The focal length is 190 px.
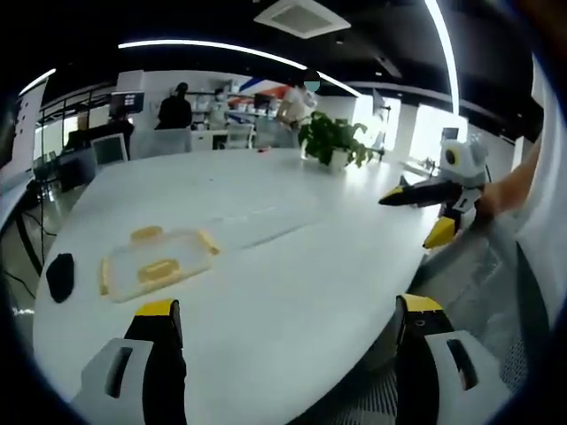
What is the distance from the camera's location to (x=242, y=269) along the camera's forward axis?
25.4 cm

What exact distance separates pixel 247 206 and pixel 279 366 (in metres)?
0.35

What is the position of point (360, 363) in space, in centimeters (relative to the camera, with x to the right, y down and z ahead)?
(7.5, 15.7, 13.9)

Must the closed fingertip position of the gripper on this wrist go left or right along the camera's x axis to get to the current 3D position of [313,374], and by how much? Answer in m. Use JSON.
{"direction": "right", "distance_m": 0.027}

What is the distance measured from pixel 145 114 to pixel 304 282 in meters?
4.93

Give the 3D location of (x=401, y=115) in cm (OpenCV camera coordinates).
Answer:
(333.4, -287.9, 423.1)

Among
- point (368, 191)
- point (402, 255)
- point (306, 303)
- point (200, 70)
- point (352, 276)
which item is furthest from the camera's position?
point (200, 70)

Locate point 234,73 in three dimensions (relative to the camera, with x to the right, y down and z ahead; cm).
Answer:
(-143.0, -370.5, 382.8)

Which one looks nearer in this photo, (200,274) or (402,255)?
(200,274)

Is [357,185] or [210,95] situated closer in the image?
[357,185]

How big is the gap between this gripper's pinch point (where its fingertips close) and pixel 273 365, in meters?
0.10

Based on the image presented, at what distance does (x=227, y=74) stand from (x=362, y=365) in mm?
5582

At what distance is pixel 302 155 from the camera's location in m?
1.10

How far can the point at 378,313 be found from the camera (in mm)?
202

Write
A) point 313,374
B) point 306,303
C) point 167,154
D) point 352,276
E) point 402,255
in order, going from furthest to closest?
point 167,154 → point 402,255 → point 352,276 → point 306,303 → point 313,374

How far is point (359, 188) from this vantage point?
708 mm

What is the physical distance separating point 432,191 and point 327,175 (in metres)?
0.58

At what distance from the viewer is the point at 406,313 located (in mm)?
75

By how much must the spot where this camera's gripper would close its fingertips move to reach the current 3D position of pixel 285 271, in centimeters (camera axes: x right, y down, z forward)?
(-0.1, 3.3, 13.9)

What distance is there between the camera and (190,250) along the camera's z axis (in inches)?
10.48

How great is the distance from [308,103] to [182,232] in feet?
5.71

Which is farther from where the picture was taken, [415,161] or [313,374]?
[415,161]

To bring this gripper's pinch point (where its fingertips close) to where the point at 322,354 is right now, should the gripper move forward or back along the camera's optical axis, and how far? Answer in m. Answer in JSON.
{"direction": "forward", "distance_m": 0.028}

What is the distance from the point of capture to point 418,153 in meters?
4.19

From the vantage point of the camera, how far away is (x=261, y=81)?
14.502ft

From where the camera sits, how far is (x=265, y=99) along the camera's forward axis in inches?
147.33

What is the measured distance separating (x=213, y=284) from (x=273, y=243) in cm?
13.0
